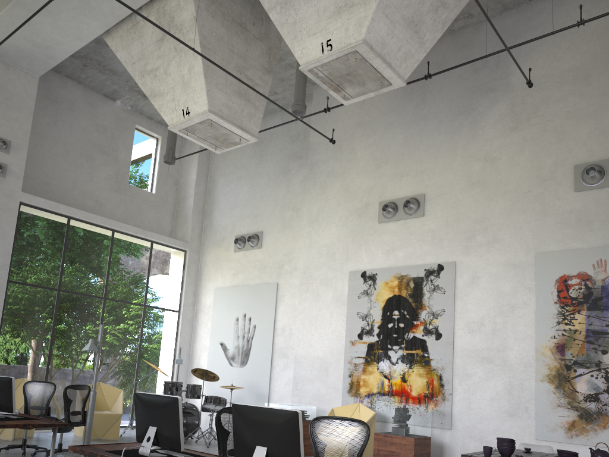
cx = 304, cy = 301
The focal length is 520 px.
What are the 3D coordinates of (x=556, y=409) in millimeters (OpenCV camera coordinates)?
(3919, 1687, 8128)

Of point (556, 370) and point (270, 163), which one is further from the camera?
point (270, 163)

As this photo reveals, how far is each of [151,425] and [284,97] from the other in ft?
34.8

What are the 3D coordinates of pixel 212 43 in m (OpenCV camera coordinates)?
(-1.56, -4.36, 8.83)

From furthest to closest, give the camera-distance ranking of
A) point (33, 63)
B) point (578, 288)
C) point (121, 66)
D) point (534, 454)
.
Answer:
1. point (121, 66)
2. point (33, 63)
3. point (578, 288)
4. point (534, 454)

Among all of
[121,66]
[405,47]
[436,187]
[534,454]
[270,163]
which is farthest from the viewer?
[270,163]

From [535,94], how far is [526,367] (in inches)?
187

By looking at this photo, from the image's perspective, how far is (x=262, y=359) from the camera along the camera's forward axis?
12.8 meters

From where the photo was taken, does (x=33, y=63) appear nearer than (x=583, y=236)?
No

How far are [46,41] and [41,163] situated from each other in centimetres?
302

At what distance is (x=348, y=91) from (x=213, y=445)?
24.6 feet

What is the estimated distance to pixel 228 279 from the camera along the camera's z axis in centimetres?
1416

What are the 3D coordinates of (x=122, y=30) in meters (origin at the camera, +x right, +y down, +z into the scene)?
(-3.41, -5.08, 9.82)

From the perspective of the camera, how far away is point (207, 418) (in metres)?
13.8

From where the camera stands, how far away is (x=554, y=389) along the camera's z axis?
322 inches

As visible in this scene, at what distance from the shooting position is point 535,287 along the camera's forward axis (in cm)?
864

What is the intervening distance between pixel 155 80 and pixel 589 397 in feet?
29.5

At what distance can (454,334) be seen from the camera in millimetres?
9390

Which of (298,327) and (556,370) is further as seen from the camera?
(298,327)

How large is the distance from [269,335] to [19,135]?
7.09m

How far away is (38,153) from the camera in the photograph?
1243 cm

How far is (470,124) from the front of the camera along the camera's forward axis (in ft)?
32.3

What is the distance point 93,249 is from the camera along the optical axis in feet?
107
